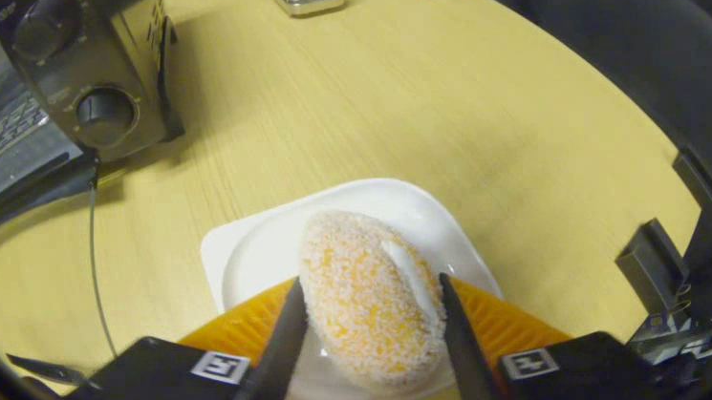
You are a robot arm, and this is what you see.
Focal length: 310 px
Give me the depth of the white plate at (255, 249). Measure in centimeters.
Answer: 16.3
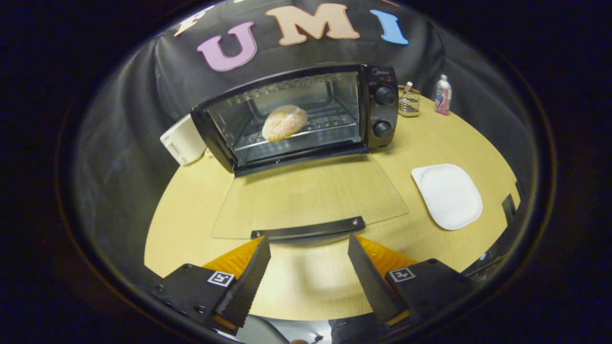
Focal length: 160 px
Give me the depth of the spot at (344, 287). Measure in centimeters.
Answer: 14.2
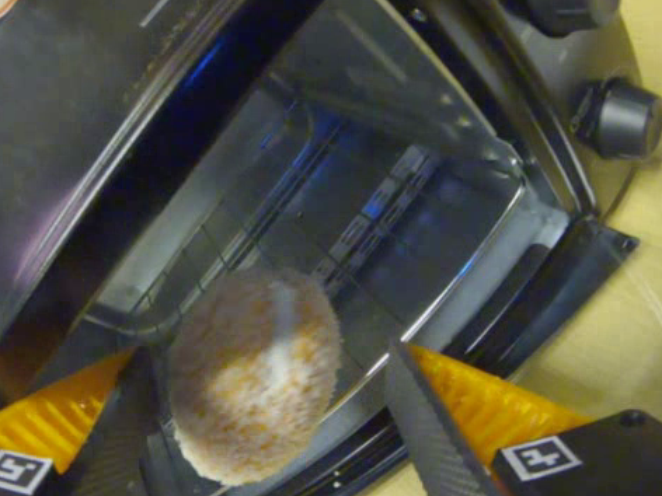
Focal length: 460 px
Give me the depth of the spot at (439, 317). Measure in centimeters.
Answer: 19.9
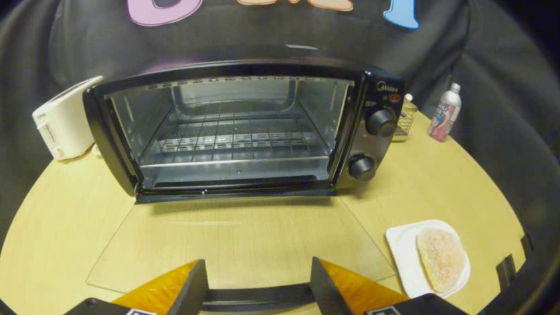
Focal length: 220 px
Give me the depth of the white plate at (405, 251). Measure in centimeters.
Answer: 22.5
